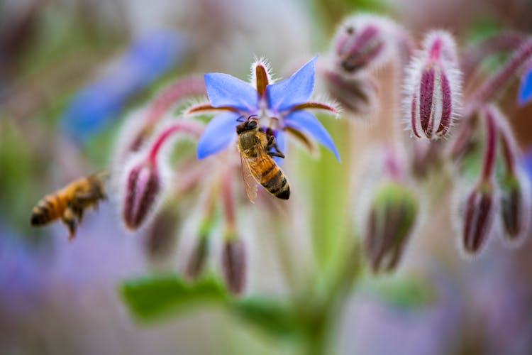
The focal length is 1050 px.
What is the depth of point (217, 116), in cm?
17.0
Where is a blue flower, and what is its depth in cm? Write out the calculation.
Location: (264, 106)
Opposite edges: (186, 112), (332, 106)
Size in the image = √((332 − 186)² + (112 − 106)²) = 146 px
Actual size ≈ 2.3 cm
Distance from the camera = focal length × actual size / size in the image = 1050 × 2.3 / 146 = 16.5 cm
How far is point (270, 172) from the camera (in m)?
0.174
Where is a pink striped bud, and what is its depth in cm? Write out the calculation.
Location: (433, 87)
Opposite edges: (427, 137), (440, 30)
Size in the image = √((440 − 427)² + (137 − 30)²) = 108 px
Actual size ≈ 1.7 cm
Distance from the camera = focal length × actual size / size in the image = 1050 × 1.7 / 108 = 16.5 cm
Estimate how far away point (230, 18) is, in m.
0.267
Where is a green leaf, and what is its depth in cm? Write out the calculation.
Location: (169, 294)
Opposite edges: (122, 297), (225, 291)
Size in the image = √((225 − 122)² + (297 − 291)²) = 103 px
Actual size ≈ 2.1 cm
Distance from the camera = focal length × actual size / size in the image = 1050 × 2.1 / 103 = 21.4 cm
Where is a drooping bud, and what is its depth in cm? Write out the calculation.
Location: (481, 192)
Opposite edges: (472, 253), (493, 108)
Size in the image = √((493 − 472)² + (253 − 108)²) = 147 px
Actual size ≈ 2.5 cm
Distance from the camera = focal length × actual size / size in the image = 1050 × 2.5 / 147 = 17.9 cm
